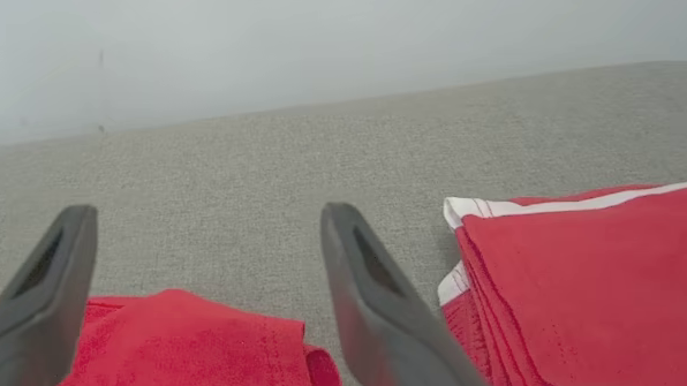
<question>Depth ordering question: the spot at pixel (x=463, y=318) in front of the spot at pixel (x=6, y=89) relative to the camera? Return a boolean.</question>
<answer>True</answer>
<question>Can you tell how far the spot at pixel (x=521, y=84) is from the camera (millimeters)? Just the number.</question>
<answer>476</answer>
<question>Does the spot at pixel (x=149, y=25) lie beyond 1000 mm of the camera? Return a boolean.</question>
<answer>False</answer>
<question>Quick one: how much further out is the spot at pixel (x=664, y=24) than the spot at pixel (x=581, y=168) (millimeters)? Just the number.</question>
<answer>244</answer>
